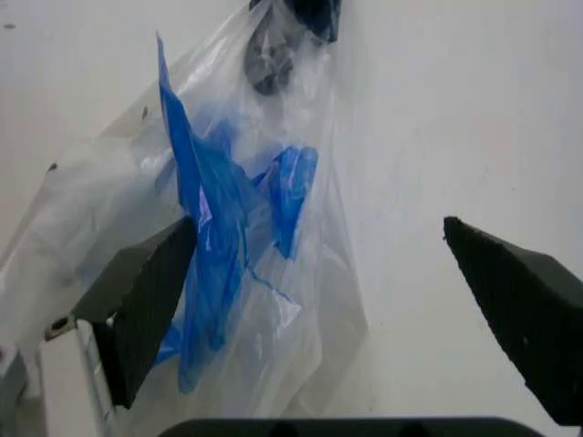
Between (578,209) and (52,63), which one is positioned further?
(52,63)

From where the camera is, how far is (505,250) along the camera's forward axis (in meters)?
0.091

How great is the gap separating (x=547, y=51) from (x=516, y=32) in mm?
24

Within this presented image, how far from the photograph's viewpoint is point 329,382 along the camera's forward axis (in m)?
0.241

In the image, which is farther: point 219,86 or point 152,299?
point 219,86

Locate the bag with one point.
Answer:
(229, 247)

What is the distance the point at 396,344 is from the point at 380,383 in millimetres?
28

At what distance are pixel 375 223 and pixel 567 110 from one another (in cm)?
14.9

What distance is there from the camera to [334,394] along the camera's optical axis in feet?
0.794

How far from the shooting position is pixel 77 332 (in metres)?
0.066

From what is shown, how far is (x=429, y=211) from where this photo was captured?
0.230 m

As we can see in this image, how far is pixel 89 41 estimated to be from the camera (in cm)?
26.5

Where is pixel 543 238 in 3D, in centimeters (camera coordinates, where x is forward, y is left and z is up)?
(21.9, -19.1, -1.0)

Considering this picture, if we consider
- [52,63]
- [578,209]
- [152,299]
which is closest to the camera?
[152,299]

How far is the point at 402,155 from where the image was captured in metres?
0.232

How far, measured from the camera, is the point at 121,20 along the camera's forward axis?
260 millimetres

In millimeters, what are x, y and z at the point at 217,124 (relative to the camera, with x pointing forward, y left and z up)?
(222, 54, 54)

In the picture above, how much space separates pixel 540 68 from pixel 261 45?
0.208m
